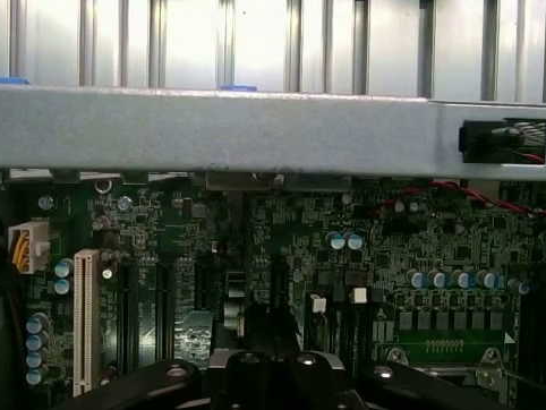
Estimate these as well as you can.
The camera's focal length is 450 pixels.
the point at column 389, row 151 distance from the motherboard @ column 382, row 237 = 16.4 centimeters.
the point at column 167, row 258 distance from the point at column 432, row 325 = 15.1 centimeters.
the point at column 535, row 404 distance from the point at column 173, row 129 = 27.7 centimeters.
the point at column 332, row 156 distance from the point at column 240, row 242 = 15.5 centimeters.
